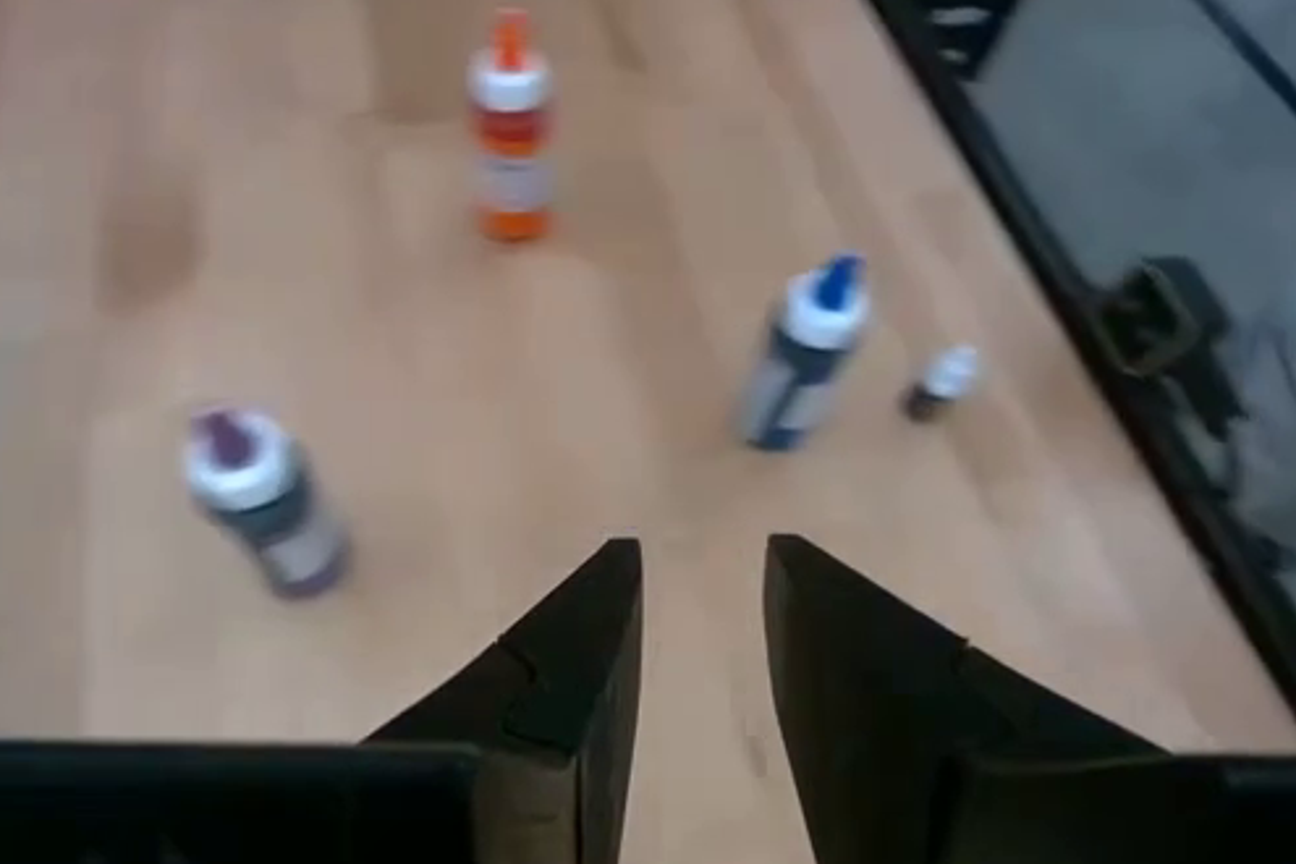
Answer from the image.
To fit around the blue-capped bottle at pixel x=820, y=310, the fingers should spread 0.031 meters.
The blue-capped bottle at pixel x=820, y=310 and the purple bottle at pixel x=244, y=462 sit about 0.205 meters from each other.
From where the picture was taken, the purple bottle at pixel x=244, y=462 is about 0.256 meters away.
